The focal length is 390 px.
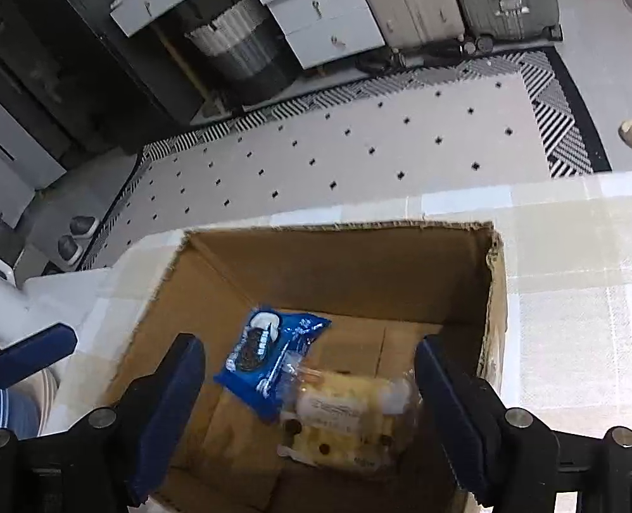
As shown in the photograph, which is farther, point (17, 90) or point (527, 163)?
point (17, 90)

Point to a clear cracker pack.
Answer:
(349, 414)

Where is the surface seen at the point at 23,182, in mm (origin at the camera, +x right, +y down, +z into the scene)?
(-2671, -657, 2781)

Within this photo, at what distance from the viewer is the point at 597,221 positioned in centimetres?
23.8

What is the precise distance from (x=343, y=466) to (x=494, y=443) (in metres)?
0.169

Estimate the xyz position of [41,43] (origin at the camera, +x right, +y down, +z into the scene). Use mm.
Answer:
(-1523, -1170, 1517)

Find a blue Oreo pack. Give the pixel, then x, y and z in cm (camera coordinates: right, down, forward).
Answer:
(273, 351), at (-3.1, 6.9, 27.5)

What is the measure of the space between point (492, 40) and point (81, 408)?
63.59 inches

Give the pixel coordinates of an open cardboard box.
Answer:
[494, 313]

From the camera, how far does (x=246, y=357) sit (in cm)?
28.0

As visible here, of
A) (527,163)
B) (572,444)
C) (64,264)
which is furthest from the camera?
(64,264)

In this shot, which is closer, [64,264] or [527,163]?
[527,163]

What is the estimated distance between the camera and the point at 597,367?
0.189 meters

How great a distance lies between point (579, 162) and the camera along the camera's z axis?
83.6 centimetres

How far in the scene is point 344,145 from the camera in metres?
1.265

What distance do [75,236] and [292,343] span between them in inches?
81.02

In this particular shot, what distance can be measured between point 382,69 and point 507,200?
4.354ft

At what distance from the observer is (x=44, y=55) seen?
5.241 feet

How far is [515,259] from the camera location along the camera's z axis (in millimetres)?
258

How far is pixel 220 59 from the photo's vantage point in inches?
60.44
